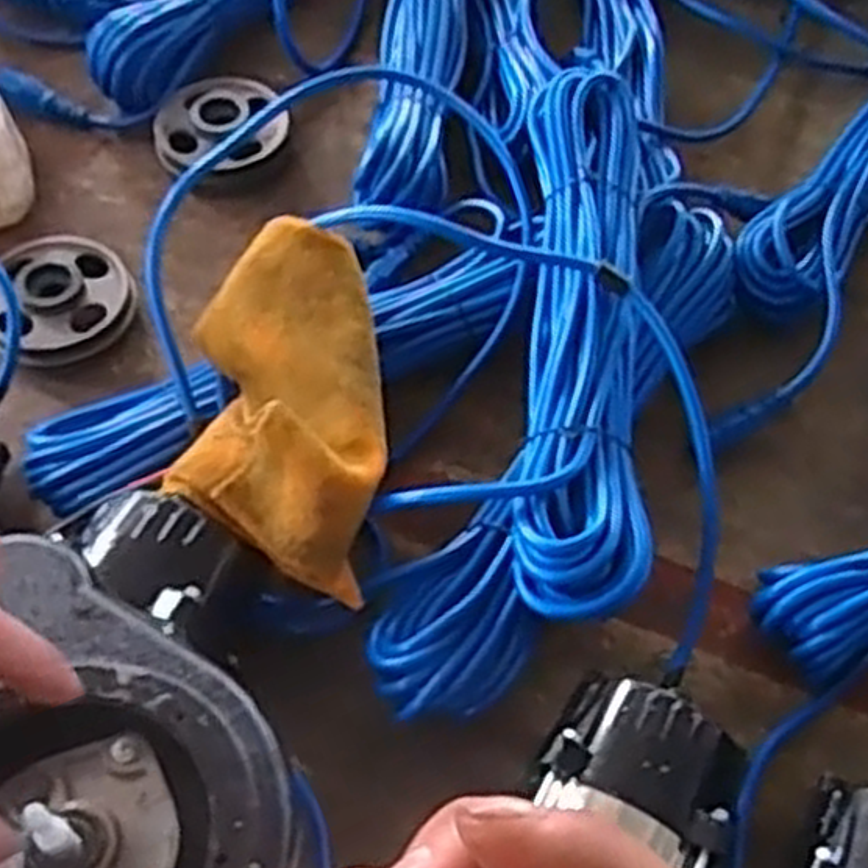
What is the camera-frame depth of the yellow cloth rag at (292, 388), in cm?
60.7
